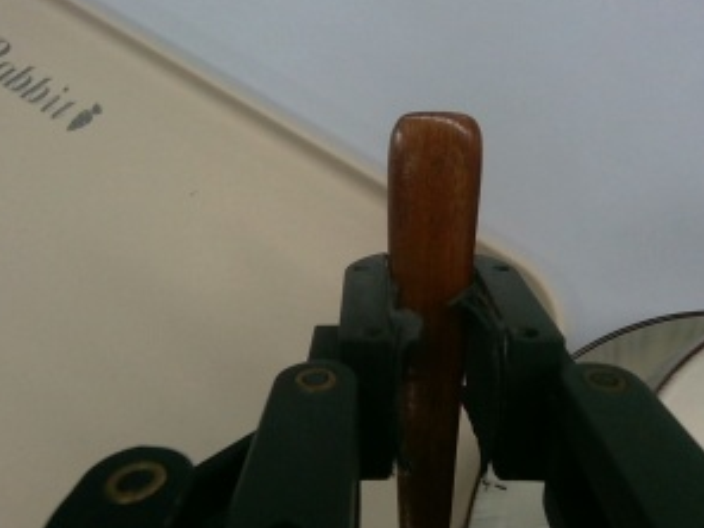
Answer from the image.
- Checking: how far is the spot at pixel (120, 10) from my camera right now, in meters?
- 0.284 meters
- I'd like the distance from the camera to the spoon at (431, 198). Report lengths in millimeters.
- 88 millimeters
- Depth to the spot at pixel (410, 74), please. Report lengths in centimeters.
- 24.5 centimeters
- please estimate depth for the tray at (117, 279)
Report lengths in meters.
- 0.249 meters
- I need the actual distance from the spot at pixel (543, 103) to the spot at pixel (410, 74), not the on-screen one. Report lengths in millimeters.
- 63 millimeters
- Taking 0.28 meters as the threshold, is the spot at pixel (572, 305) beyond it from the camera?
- no
